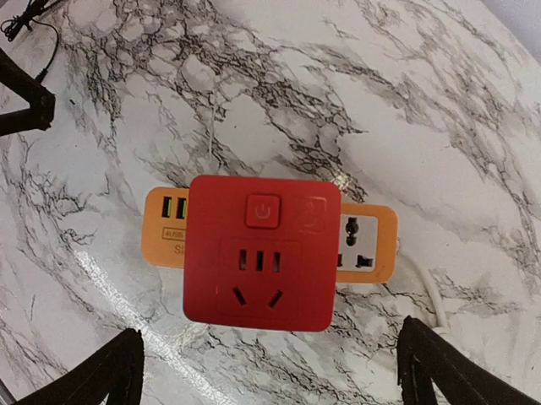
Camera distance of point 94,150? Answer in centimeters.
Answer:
21.0 centimeters.
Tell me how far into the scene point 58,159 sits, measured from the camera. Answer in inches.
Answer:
8.2 inches.
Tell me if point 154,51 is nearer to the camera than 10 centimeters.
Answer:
No.
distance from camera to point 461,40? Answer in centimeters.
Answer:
22.4 centimeters.
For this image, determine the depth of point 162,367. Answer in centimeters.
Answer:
18.7 centimeters.
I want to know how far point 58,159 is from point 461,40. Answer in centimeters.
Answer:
40.6 centimeters.
